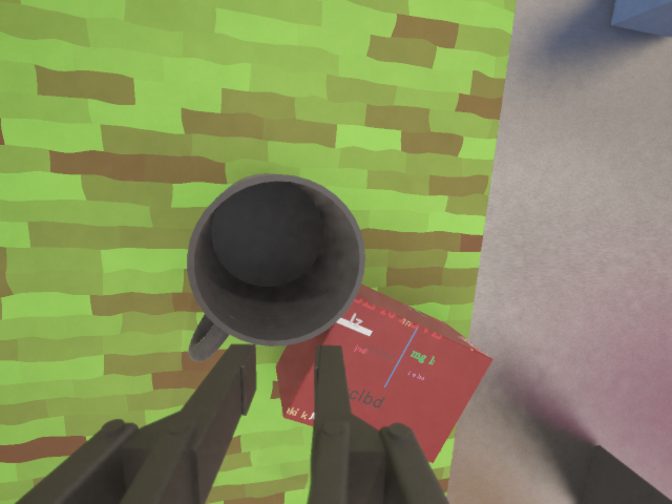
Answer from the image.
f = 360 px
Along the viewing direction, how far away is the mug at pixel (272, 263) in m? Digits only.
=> 0.263
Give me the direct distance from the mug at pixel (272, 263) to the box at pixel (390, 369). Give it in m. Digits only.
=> 0.110
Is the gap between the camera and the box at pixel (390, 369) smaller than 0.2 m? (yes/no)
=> no
